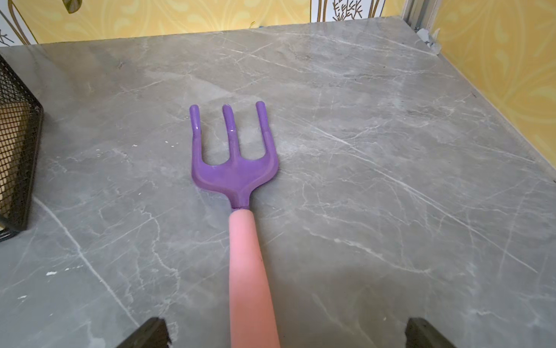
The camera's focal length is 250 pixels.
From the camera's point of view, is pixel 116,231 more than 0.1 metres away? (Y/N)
Y
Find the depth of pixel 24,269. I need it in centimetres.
16.7
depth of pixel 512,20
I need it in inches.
12.1
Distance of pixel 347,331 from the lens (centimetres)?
14.0
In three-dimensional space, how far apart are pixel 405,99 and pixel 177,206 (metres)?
0.248
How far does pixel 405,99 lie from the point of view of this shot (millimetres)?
276
